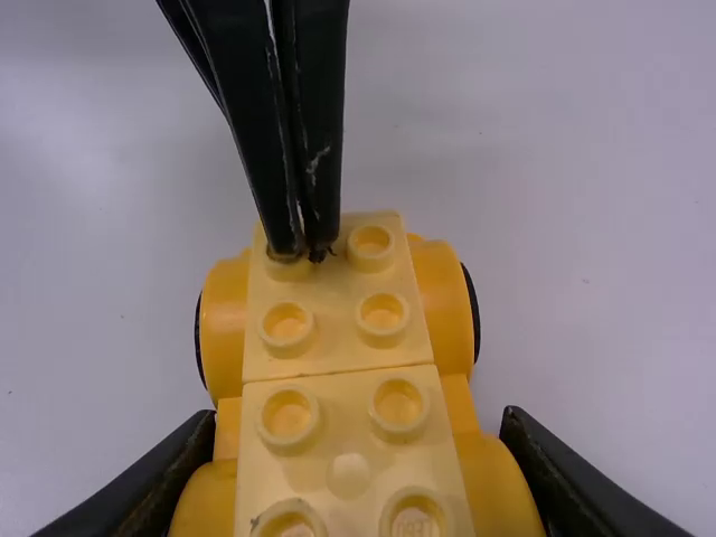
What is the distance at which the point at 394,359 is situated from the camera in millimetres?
75

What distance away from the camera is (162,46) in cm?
23.4

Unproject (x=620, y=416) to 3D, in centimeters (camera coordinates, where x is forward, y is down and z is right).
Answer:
(10.4, 3.4, 6.3)

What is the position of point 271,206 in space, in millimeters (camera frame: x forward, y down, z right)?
(72, -11, -14)

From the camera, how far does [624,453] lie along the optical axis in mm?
99

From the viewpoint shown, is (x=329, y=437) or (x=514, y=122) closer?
(x=329, y=437)

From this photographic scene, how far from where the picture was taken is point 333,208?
0.075 meters

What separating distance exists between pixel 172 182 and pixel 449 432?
0.140m

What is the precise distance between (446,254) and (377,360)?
0.109 ft

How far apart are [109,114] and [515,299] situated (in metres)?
0.188

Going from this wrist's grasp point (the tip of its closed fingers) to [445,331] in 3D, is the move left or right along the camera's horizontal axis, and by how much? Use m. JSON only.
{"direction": "right", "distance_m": 0.017}

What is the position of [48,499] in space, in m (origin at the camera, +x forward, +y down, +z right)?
(0.098, 0.051, -0.070)

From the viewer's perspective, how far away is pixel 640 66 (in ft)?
0.665

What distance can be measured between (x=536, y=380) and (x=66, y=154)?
19.3cm

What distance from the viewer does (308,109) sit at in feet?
0.211

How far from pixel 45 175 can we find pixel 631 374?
0.691 feet

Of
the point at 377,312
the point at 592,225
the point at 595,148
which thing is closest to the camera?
the point at 377,312

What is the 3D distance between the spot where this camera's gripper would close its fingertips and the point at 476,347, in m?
0.033

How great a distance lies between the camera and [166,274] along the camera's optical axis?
0.137m

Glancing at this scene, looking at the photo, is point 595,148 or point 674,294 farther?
point 595,148

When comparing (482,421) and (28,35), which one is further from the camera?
(28,35)

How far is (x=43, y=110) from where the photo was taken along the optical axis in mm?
199

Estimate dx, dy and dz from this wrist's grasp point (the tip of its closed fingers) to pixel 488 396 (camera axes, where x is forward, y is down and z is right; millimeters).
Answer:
(14, -4, 31)

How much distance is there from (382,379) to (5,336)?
11.9cm

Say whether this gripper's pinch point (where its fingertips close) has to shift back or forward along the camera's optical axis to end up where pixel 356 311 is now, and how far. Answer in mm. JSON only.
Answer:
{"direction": "back", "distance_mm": 18}

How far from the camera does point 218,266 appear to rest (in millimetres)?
99

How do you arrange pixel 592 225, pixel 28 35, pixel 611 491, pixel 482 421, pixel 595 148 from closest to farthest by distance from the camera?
pixel 611 491
pixel 482 421
pixel 592 225
pixel 595 148
pixel 28 35
